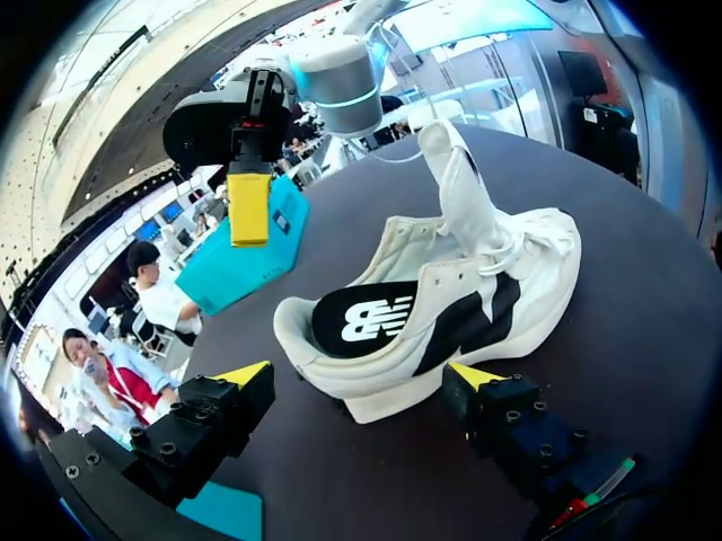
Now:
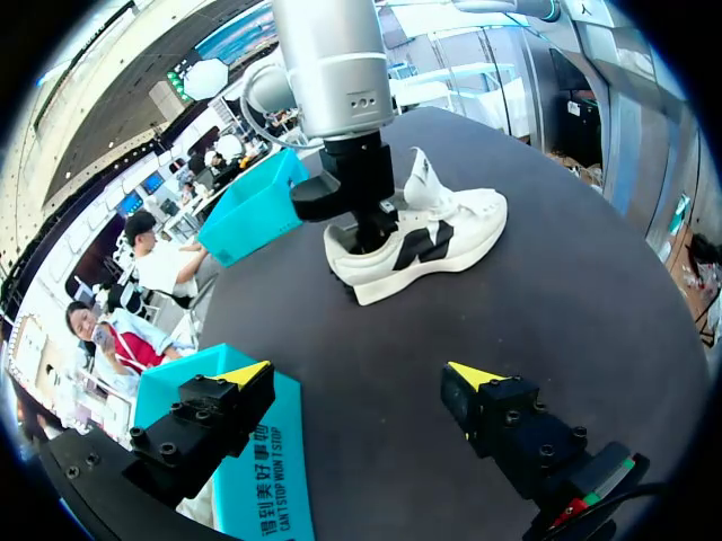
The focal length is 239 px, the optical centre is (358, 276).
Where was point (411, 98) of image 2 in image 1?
[425, 120]
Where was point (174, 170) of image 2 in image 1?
[193, 200]
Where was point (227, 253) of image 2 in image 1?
[209, 300]
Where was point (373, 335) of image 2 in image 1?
[369, 463]
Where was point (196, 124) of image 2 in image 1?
hidden
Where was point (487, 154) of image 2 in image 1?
[527, 168]
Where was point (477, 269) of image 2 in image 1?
[549, 350]
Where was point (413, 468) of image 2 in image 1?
out of view
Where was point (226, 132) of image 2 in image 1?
hidden
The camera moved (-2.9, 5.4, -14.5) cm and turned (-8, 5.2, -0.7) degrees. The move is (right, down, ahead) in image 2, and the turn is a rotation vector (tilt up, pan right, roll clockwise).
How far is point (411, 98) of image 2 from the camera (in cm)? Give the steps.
Same point in image 1: (425, 120)
Lens distortion: too large to triangulate
Depth by eye: about 146.1 cm
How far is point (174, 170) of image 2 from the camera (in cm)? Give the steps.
Same point in image 1: (193, 200)
Lens distortion: too large to triangulate
Depth by eye: about 455.2 cm
